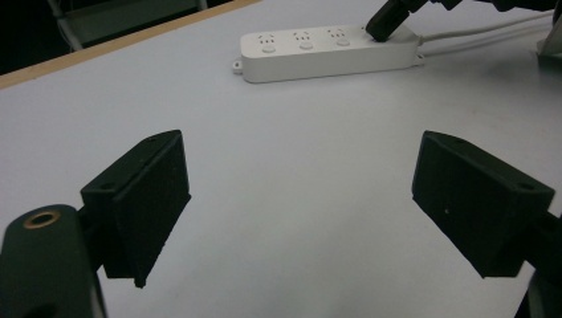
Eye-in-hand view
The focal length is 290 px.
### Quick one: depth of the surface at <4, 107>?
33 centimeters.

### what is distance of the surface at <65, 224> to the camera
6 centimeters.

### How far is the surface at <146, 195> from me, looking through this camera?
8 centimeters.

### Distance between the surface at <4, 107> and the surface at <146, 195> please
38 centimeters.

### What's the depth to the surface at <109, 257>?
7 centimeters.

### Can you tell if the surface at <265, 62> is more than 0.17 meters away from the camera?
Yes.

